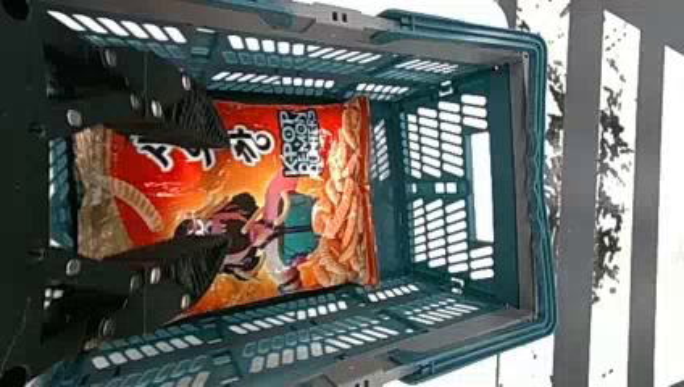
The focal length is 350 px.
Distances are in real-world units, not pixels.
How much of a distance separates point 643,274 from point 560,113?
4.114 feet

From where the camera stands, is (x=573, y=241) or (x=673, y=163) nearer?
(x=573, y=241)

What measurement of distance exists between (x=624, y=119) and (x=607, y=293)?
40.45 inches

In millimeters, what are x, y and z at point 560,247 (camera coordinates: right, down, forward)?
(1109, 283, 1765)

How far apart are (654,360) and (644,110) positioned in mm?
1589

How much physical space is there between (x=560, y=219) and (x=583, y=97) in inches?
26.72

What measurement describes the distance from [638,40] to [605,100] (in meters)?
0.540

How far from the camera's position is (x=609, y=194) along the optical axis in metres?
1.975

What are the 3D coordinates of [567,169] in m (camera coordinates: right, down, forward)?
(1.157, -0.112, 1.788)

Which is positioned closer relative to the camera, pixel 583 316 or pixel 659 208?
pixel 583 316

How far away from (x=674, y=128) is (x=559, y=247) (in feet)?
4.879

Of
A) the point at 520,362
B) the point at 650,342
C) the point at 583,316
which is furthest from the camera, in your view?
the point at 650,342

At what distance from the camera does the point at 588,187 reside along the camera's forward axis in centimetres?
187.4

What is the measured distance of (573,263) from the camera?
1813 millimetres

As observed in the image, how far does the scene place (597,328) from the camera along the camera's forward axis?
192.5cm

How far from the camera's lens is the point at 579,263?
6.047 feet

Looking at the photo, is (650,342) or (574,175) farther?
(650,342)

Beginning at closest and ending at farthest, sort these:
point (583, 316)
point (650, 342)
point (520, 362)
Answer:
point (520, 362)
point (583, 316)
point (650, 342)

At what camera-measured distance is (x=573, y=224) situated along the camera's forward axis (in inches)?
71.37

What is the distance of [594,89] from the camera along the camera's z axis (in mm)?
1906

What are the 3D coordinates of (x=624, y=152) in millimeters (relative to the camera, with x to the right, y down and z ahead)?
(1677, -235, 2054)

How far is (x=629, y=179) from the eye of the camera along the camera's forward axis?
2.080m

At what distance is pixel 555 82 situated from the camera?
1745mm
